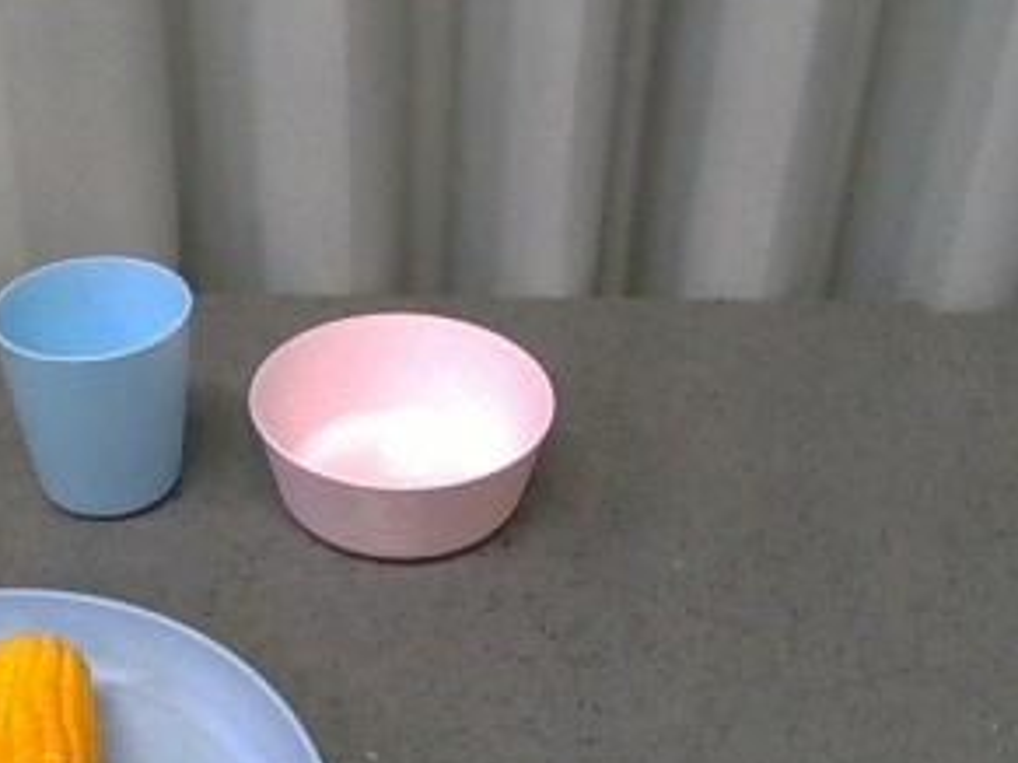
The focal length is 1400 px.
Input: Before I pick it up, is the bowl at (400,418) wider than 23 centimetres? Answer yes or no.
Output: no
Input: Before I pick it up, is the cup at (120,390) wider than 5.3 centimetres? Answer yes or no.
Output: yes
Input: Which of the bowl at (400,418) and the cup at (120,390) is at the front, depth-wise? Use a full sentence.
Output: Between the bowl at (400,418) and the cup at (120,390), the one that comes first in depth is the cup.
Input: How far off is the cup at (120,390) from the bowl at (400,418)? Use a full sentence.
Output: The actual distance between the bowl at (400,418) and the cup at (120,390) is close to 13.9 centimetres.
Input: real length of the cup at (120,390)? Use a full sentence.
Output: The maximum extent of the cup at (120,390) is roughly 10.5 centimetres.
